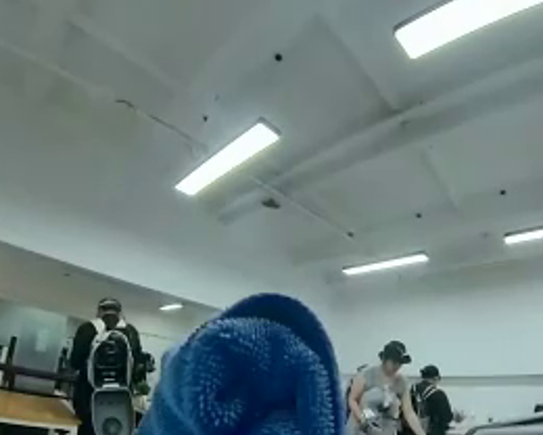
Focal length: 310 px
### Which one's further back, the surface at 19,241 or the surface at 339,339?
the surface at 339,339

### What's the depth to the surface at 443,289?
approximately 14.4 ft

### Estimate depth: the surface at 381,51.
approximately 7.6 ft

### Which sits closer to the camera, the surface at 226,47 or the surface at 337,17, in this frame?
the surface at 337,17

### Depth to the surface at 464,118, please.
approximately 7.8 ft

